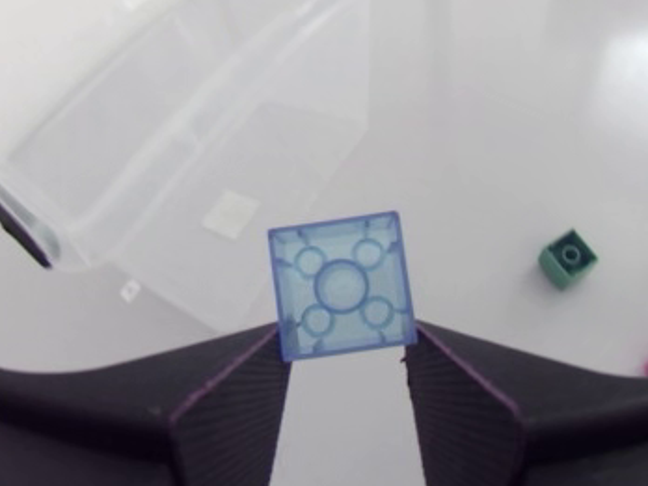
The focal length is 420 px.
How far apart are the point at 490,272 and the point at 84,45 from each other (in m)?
0.634

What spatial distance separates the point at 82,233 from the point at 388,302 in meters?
0.113

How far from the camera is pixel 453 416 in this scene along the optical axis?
0.066 metres

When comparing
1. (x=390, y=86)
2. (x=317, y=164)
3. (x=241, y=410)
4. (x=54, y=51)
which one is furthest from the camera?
(x=54, y=51)

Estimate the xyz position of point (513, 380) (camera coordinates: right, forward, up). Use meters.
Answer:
(0.027, 0.054, -0.020)

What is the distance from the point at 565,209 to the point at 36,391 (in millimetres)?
346

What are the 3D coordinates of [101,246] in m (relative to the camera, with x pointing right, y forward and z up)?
(-0.083, 0.143, -0.002)

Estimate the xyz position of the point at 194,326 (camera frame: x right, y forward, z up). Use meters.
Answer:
(-0.098, 0.305, -0.064)

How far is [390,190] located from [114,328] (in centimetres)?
25.6

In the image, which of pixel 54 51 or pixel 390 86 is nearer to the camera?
pixel 390 86

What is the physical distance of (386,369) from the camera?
264mm

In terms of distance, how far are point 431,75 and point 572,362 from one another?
30.9cm

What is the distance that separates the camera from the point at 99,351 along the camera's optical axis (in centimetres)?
30.8

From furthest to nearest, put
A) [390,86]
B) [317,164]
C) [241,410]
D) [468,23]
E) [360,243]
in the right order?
1. [468,23]
2. [390,86]
3. [317,164]
4. [360,243]
5. [241,410]

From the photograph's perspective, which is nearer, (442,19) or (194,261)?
(194,261)

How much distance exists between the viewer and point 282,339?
0.096 metres

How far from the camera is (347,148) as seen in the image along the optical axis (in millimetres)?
369

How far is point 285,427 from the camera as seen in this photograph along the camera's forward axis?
0.839 ft

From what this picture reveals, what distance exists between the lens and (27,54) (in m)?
0.449

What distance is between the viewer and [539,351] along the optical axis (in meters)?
0.249

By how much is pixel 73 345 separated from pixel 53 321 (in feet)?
0.134

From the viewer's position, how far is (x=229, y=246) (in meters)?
0.336

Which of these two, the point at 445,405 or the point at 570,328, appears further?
the point at 570,328
